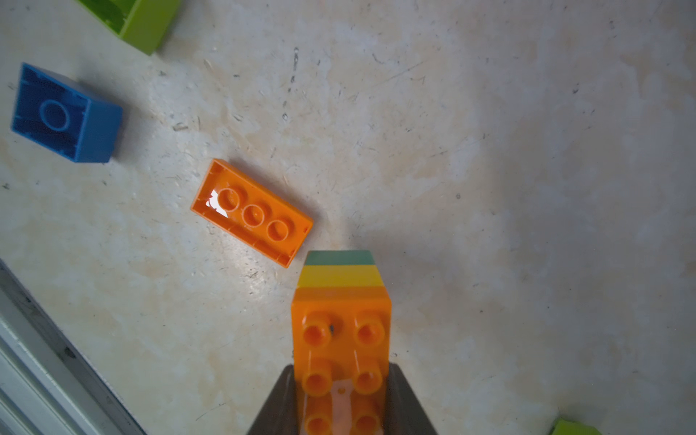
Determine the axial distance between the fingertips and the orange brick seen at <233, 201>. Measure in mm. Tell me briefly. -> Roughly 72 mm ahead of the tips.
What is the forward (approach-axis) distance from the jaw tips to the blue brick seen at <66, 118>? Measure in mm. Tell me briefly. -> Roughly 67 mm.
Is the orange brick seen at <233, 201> higher or lower than the gripper's aim point in the wrist camera, and by what distance? Measure in mm. Tell me briefly. -> Around 38 mm up, I think.
In the camera's picture, would you move the gripper up or down to point at the blue brick seen at <66, 118>? Tell me briefly. -> Up in the wrist-cam view.
Which direction and how far sideways to align the fingertips with the orange brick seen at <233, 201>? Measure in mm. Tell me briefly. -> For the orange brick seen at <233, 201>: 66 mm left.
